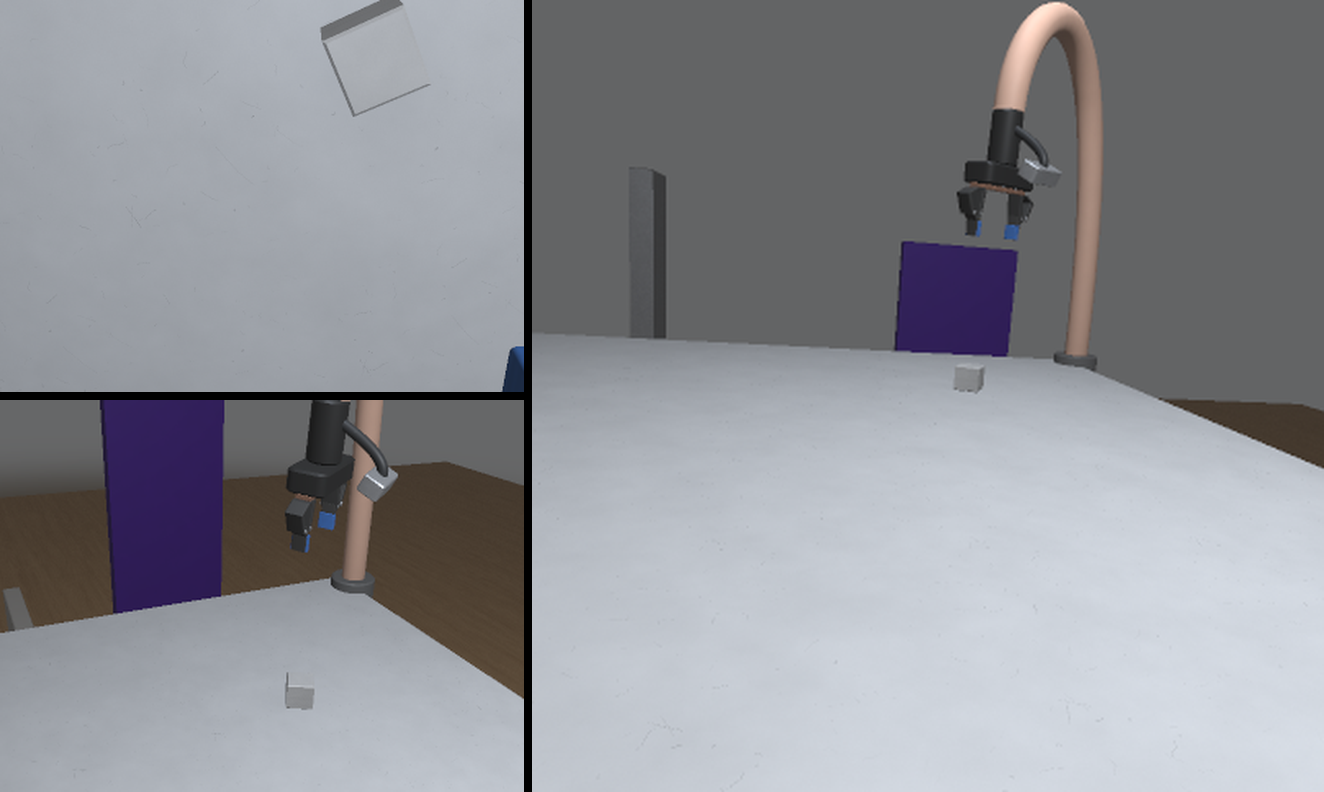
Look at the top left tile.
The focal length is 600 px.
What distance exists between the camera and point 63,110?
1.094 feet

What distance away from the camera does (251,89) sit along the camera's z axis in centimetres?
32.1

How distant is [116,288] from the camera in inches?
15.01

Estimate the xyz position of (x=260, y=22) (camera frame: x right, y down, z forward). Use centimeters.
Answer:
(-0.1, -8.7, 30.6)

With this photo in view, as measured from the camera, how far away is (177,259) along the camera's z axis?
369mm

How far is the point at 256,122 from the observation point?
1.078 feet

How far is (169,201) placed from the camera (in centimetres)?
35.3

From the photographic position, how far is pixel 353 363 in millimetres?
394

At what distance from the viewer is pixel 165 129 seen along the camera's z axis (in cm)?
33.4

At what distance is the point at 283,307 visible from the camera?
1.243 feet
